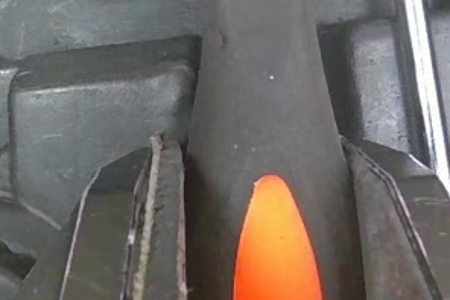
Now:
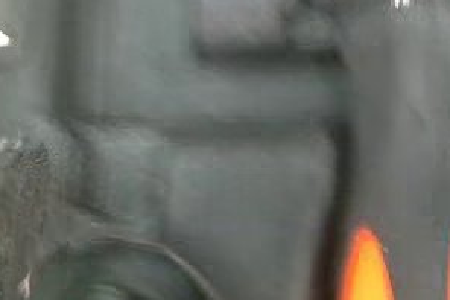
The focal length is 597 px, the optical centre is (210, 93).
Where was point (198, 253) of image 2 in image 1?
[54, 200]
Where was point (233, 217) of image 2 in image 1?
[89, 158]
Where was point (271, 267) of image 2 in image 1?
hidden
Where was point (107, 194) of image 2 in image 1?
out of view
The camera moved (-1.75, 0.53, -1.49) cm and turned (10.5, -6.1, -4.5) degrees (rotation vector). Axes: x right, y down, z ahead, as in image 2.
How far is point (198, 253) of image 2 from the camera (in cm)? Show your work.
Match in image 1: (54, 200)
Lens distortion: small
With the camera's turn undone = (54, 200) rotated by (-10.5, 6.1, 4.5) degrees = (102, 303)
Parallax in x = 102 - 198 = -96 px
Pixels from centre = 102 - 210 = -108 px
Depth = (focal length * move right - pixels from centre * move ahead) / parallax = (597 * (-1.75) - (-108) * (-1.49)) / (-96) = (-1044.75 - 160.92) / (-96) = -1205.67 / (-96) = 12.6 cm
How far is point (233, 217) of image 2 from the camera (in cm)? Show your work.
Match in image 1: (89, 158)
Lens distortion: small
With the camera's turn undone = (89, 158) rotated by (-10.5, 6.1, 4.5) degrees = (142, 263)
Parallax in x = 142 - 233 = -91 px
Pixels from centre = 142 - 210 = -68 px
Depth = (focal length * move right - pixels from centre * move ahead) / parallax = (597 * (-1.75) - (-68) * (-1.49)) / (-91) = (-1044.75 - 101.32) / (-91) = -1146.07 / (-91) = 12.6 cm
